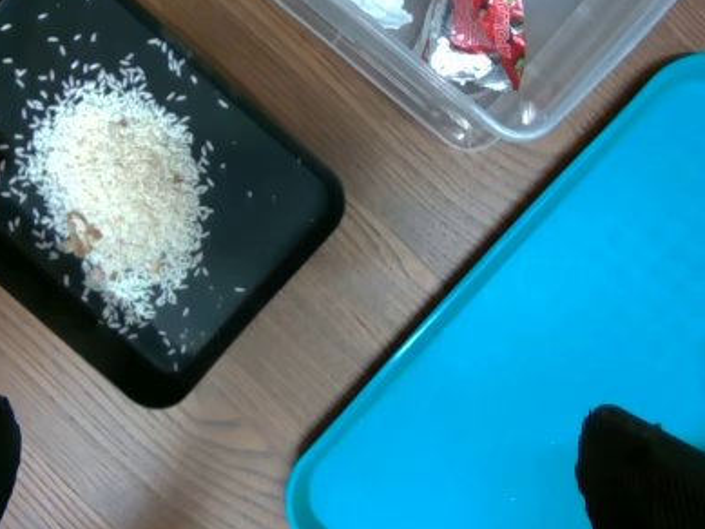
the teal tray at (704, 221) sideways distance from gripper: Right 26 cm.
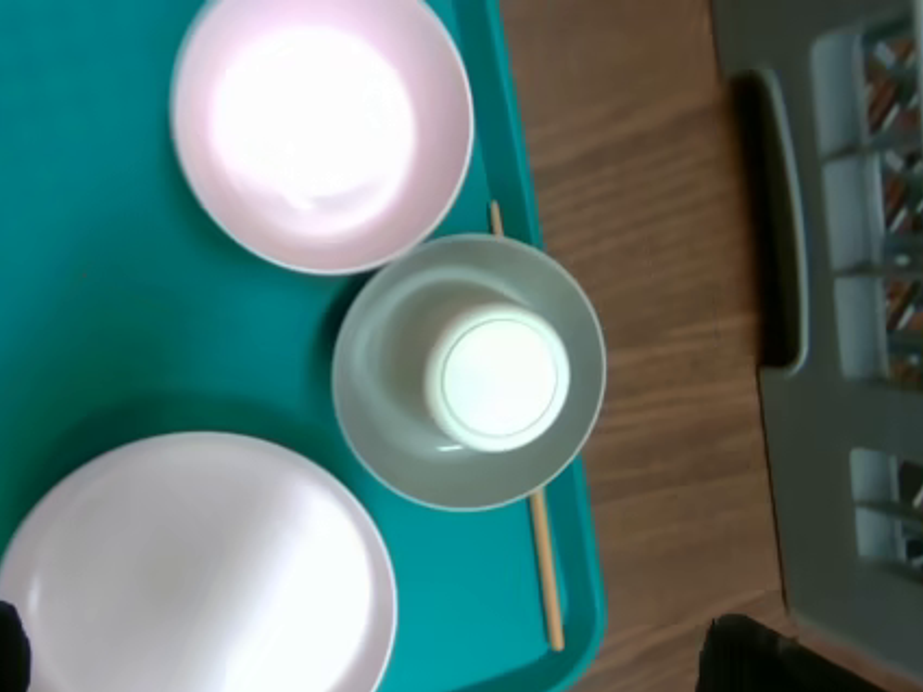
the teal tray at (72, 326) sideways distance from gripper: Left 13 cm.
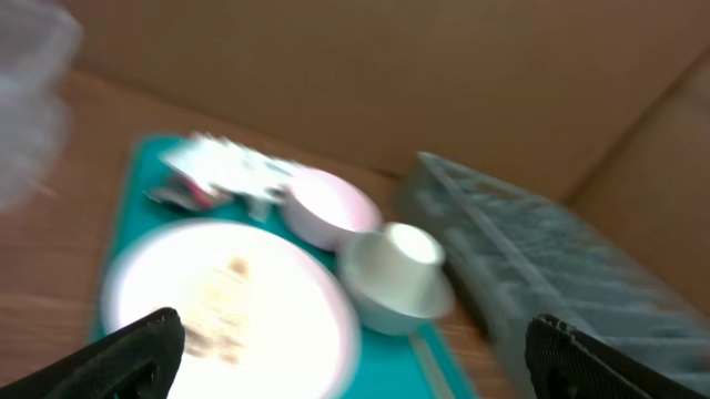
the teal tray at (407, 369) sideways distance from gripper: Right 5 cm.
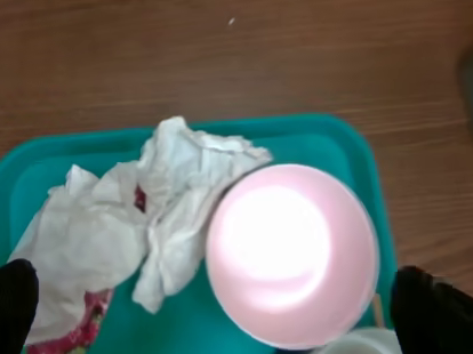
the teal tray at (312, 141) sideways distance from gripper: Right 8 cm.
